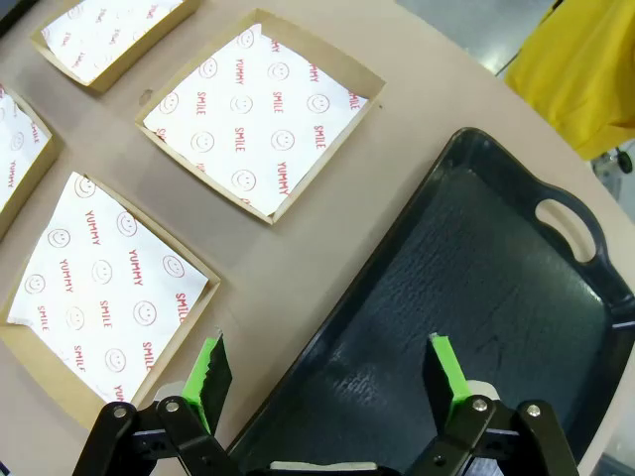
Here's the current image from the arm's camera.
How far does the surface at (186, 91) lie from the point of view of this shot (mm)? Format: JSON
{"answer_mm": 248}
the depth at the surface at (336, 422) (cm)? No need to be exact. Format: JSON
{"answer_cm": 23}
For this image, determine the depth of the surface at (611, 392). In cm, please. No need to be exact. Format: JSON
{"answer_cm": 25}
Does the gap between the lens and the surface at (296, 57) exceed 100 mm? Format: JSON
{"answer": true}
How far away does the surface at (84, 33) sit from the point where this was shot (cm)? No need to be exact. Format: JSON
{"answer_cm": 26}
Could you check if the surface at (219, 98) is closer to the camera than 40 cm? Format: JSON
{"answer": true}
